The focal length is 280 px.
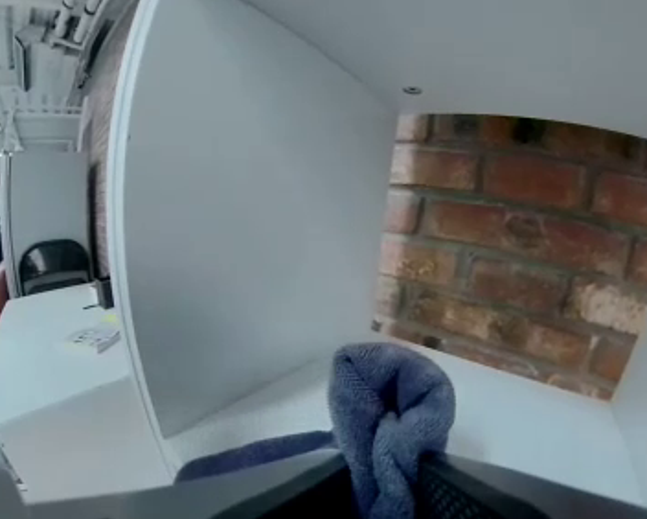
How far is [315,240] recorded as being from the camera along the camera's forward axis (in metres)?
0.209

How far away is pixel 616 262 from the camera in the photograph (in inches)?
7.57

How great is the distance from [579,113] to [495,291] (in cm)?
20.6

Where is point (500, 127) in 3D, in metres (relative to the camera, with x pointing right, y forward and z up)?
(0.189, 0.268, 0.159)

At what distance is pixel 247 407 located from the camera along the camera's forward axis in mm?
163

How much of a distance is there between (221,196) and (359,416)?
4.92 inches

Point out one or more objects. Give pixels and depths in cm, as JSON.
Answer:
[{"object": "cloth", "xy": [392, 400], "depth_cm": 8.8}, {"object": "shelf", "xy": [552, 422], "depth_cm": 13.4}]

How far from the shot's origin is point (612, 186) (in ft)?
0.633

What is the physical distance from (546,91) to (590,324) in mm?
245

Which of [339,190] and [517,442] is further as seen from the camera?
[339,190]

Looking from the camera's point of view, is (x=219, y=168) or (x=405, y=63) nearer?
(x=219, y=168)

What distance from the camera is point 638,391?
10.4 centimetres

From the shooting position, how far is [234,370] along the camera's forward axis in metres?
0.166

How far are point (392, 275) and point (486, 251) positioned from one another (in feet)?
0.428

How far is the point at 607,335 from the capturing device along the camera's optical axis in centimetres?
19.6

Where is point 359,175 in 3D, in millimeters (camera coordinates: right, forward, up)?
(28, 236, 71)

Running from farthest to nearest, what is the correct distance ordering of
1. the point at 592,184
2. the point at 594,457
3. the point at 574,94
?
1. the point at 592,184
2. the point at 574,94
3. the point at 594,457

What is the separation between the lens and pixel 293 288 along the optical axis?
19.9cm
